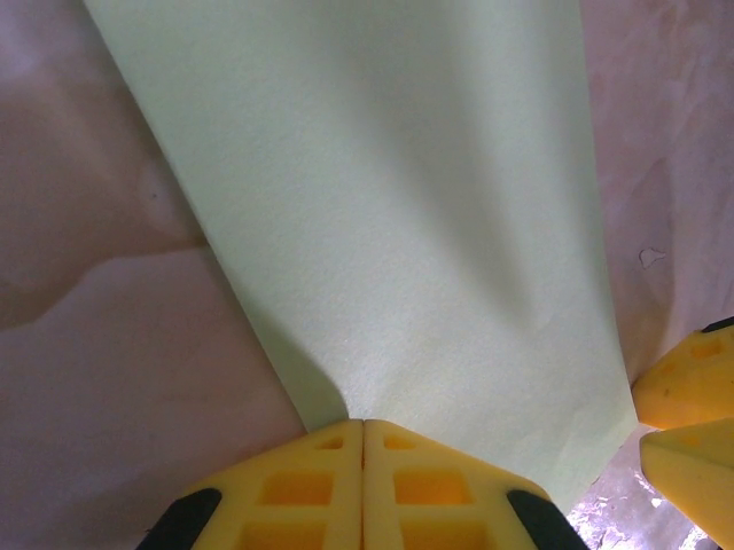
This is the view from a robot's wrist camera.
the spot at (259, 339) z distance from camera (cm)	8
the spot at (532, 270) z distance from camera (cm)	11
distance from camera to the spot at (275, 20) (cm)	7
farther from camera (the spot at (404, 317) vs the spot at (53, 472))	spot at (404, 317)
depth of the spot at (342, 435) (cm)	8
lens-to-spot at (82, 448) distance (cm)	7
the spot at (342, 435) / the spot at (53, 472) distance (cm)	4
